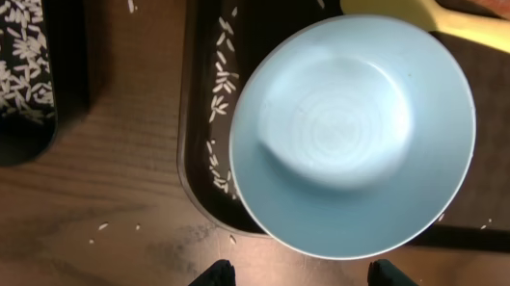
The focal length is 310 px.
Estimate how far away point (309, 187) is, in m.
0.20
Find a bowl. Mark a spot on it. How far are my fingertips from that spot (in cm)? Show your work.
Where the fingertips would meet: at (296, 276), depth ≈ 9.5 cm
Bowl: at (353, 125), depth ≈ 19.0 cm
Ahead = object depth - fingertip depth = 19.0 - 9.5 = 9.5 cm
Right of the fingertips ≈ 3.3 cm
Down from the fingertips ≈ -5.8 cm
Total distance = √(ahead² + right² + down²) = √(9.5² + 3.3² + (-5.8)²) = 11.6 cm
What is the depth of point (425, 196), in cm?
17.3
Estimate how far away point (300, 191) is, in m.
0.19
